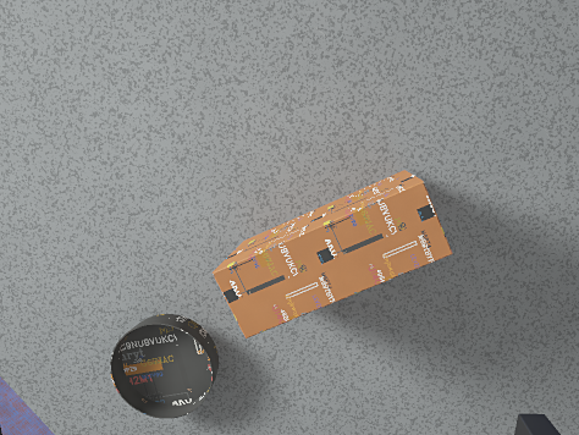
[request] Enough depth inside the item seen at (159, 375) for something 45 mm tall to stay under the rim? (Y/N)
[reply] N.
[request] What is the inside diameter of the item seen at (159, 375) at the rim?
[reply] 94 mm.
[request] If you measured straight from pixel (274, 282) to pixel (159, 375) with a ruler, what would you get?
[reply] 209 mm.
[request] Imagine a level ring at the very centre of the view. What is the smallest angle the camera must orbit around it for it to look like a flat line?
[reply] 78 degrees.
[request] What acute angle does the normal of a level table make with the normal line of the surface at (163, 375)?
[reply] 0 degrees.
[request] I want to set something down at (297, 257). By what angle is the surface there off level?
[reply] 0 degrees.
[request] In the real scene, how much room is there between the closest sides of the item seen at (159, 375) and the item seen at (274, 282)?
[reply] 73 mm.
